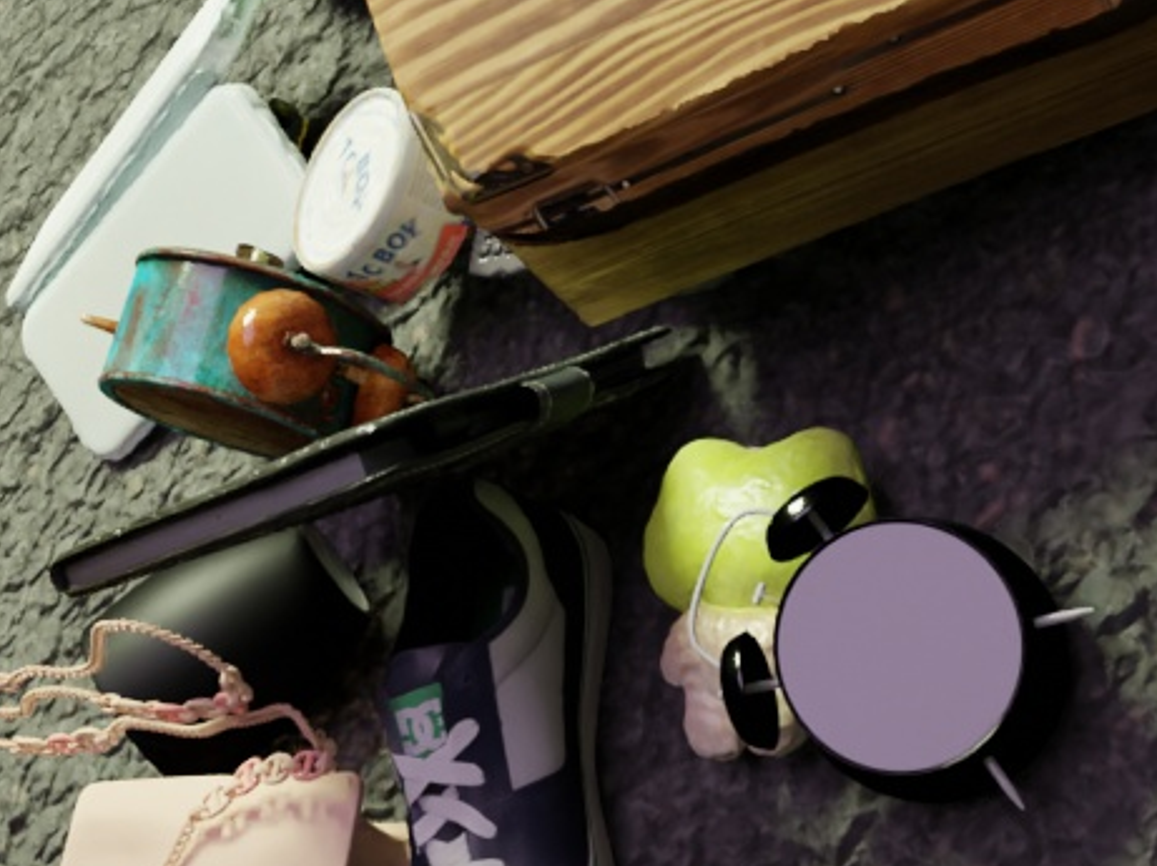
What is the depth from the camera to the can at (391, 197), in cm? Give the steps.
Edges: (388, 87), (388, 307)
True size parallel to the image plane ≈ 9.3 cm
Size in pixels = 307 - 87 = 220 px
Focal length ≈ 2300 px
Depth = focal length * true size / size in pixels = 2300 * 9.3 / 220 = 97.2 cm
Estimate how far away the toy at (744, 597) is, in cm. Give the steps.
Edges: (815, 427), (708, 760)
True size parallel to the image plane ≈ 12.0 cm
Size in pixels = sqrt((815 - 708)^2 + (760 - 427)^2) = 350 px
Depth = focal length * true size / size in pixels = 2300 * 12.0 / 350 = 78.9 cm
